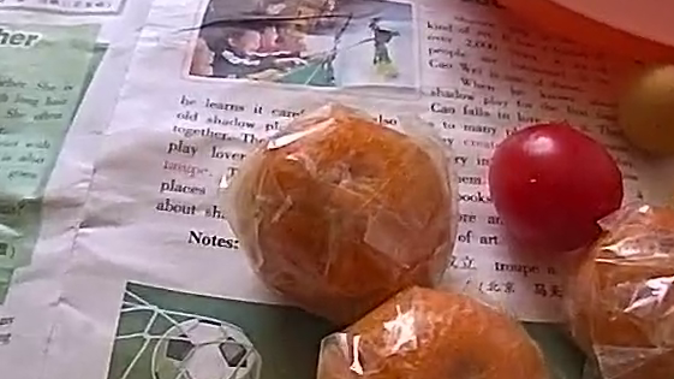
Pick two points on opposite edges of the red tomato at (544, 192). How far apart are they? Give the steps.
True size ~ 2.9 cm
Endpoints: (506, 232), (597, 140)
Apparent size = sqrt((597 - 506)**2 + (232 - 140)**2) = 129 px
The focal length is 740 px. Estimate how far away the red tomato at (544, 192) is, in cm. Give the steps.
Depth = focal length * true size / apparent size = 740 * 2.9 / 129 = 16.6 cm
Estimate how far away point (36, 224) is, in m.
0.16
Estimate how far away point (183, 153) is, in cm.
17.5
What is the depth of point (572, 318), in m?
0.14
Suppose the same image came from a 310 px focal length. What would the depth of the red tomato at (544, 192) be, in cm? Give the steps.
Depth = focal length * true size / apparent size = 310 * 2.9 / 129 = 7.0 cm
